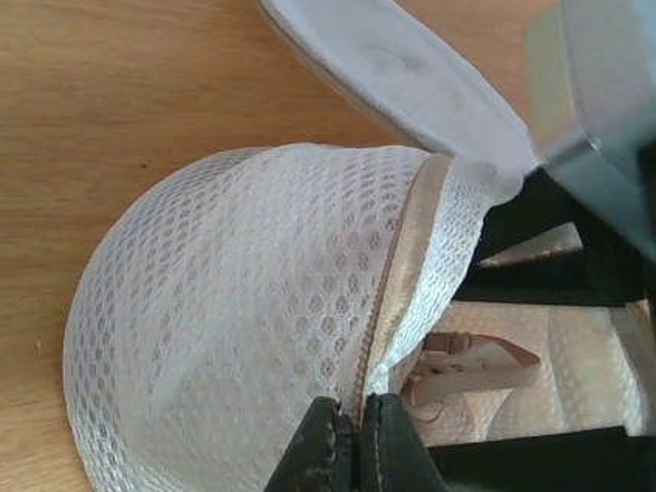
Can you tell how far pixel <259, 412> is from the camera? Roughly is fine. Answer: around 14 cm
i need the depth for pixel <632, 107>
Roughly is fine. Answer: around 9 cm
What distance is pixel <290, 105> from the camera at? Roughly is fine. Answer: around 28 cm
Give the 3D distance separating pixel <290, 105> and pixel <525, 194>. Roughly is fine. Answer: around 14 cm
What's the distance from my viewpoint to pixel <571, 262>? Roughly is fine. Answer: around 19 cm
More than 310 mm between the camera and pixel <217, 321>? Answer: no
